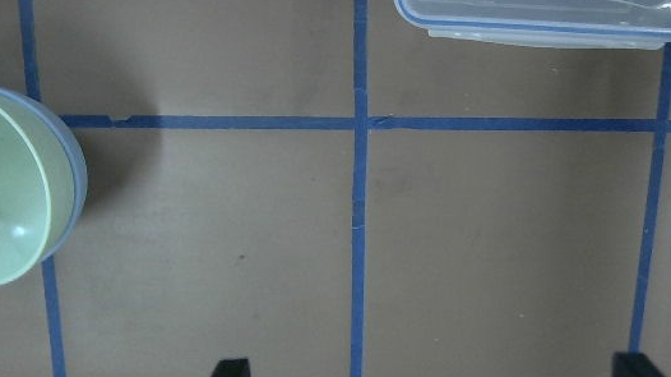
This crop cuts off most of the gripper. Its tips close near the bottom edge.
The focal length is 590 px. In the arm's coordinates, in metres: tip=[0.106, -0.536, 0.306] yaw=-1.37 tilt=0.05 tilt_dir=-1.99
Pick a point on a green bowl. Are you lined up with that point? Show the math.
Green bowl: pixel (26, 205)
Where the gripper would land: (384, 173)
Offset right in the image: about -0.271 m
Offset up in the image: about -0.013 m
Image right, in the arm's axes = (cos(yaw), sin(yaw)) = (cos(-1.37), sin(-1.37)) = (0.199, -0.980)
Image up, in the arm's axes = (-sin(yaw), cos(yaw)) = (0.980, 0.199)
Move = offset right * image right + offset up * image up = -0.271 * (0.199, -0.980) + (-0.013) * (0.980, 0.199) = (-0.067, 0.263) m
New position = tip + move = (0.106, -0.536) + (-0.067, 0.263) = (0.039, -0.273) m
Length of the move = sqrt((-0.067)^2 + 0.263^2) = 0.271 m
Lined up (within 0.02 m)? 0.271 >= 0.02, so no
